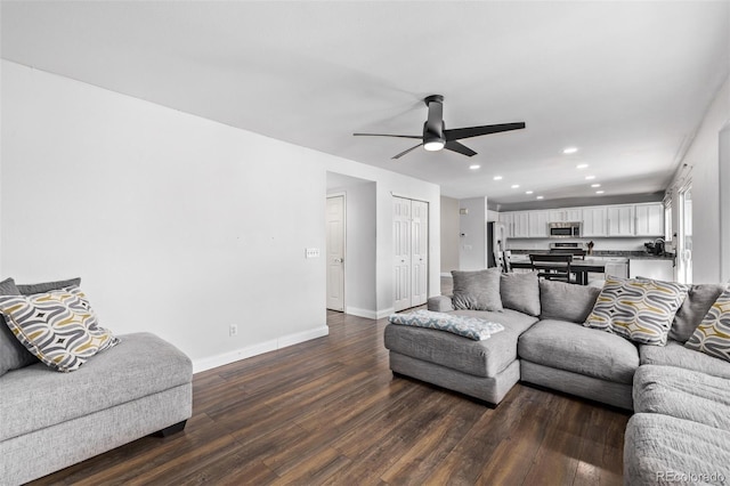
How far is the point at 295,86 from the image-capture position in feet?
8.52

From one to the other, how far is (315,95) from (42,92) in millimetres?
1960

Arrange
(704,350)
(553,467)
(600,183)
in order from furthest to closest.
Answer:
(600,183) > (704,350) > (553,467)

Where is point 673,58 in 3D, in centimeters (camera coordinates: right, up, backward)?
(210, 125, -222)

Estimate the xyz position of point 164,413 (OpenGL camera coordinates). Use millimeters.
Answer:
(-1258, -1071, -2053)

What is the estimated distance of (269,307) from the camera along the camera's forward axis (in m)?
3.79

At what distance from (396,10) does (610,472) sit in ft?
8.95

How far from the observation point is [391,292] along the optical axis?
5.50 meters

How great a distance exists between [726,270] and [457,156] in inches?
117

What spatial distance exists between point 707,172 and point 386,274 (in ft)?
12.7

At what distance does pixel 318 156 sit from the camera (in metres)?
4.35

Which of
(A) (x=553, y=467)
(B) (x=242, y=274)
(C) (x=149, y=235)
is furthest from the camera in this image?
(B) (x=242, y=274)

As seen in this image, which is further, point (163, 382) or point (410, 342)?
point (410, 342)

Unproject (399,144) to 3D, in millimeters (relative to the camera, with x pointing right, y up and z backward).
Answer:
(430, 1219, -4035)

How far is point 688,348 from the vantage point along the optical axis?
2299 mm

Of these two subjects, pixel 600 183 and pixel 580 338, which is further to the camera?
pixel 600 183

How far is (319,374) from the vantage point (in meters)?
3.12

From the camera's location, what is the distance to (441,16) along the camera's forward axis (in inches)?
70.5

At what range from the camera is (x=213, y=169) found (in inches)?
130

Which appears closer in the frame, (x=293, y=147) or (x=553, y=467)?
(x=553, y=467)

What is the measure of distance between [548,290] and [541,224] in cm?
748

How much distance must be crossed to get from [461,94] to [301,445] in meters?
2.86

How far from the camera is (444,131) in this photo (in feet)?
9.34
